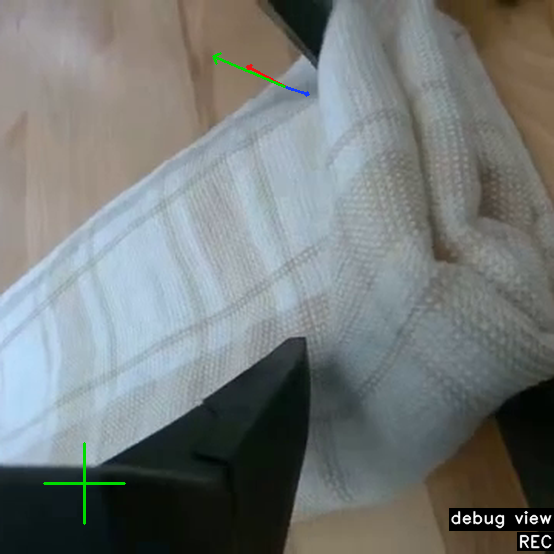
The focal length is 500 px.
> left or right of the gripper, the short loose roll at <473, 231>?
right
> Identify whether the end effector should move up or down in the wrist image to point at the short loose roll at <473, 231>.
up
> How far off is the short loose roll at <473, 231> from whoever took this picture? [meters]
0.091 m
